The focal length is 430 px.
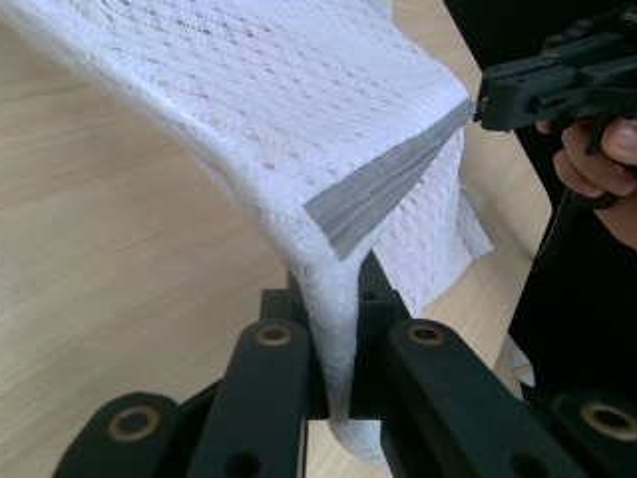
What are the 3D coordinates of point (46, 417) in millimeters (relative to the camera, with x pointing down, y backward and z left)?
(46, -106, 70)

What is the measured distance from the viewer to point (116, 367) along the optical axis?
0.12 m

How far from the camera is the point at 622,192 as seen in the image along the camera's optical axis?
10.19 inches

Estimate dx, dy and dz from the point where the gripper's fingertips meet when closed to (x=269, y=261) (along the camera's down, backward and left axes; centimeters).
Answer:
(0.2, -6.1, 2.0)

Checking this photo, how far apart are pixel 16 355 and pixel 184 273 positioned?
0.179ft

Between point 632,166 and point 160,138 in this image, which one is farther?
point 632,166

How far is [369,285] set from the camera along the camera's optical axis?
91 millimetres

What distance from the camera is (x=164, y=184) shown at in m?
0.15

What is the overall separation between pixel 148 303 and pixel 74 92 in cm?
7.5

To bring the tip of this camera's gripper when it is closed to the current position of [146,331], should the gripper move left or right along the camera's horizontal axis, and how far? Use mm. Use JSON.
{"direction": "left", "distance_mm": 54}

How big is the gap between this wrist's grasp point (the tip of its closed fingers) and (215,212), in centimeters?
6.5

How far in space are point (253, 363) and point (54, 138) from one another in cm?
10.9

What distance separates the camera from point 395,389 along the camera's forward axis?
2.80 inches

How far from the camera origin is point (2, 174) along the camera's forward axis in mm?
115

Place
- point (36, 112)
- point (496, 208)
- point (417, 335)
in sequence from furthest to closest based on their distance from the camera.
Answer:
1. point (496, 208)
2. point (36, 112)
3. point (417, 335)

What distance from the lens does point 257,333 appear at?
0.239 feet

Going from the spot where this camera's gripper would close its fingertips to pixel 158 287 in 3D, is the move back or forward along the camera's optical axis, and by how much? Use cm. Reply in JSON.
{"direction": "forward", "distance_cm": 2.3}

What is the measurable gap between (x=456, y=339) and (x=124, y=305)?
99mm

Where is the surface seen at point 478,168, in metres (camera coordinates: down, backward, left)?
(-0.065, -0.410, -0.146)

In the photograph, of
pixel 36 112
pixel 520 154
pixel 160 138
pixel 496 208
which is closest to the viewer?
pixel 36 112

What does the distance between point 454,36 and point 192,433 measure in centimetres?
54.9

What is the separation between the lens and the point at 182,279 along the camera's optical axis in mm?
144

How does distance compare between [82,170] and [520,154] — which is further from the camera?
[520,154]

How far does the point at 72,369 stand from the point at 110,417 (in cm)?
7.3

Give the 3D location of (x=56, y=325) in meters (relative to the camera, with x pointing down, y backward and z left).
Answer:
(0.024, -0.113, 0.072)

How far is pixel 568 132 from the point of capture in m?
0.26

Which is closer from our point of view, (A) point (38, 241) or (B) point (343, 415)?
(B) point (343, 415)
